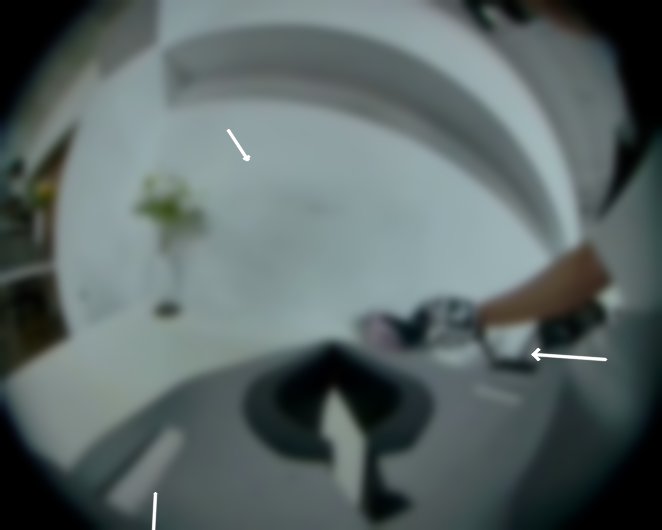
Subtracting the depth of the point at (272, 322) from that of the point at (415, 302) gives 0.066 m.
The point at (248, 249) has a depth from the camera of 0.345 m.
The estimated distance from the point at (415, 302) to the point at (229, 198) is 0.579 m.
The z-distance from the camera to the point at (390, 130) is 0.341 m.
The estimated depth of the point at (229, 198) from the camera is 0.319 m.
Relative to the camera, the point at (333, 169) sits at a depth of 0.343 m.
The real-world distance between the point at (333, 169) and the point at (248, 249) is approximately 0.281 m.
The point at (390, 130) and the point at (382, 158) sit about 0.102 m from each other.
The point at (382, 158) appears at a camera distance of 0.352 m.
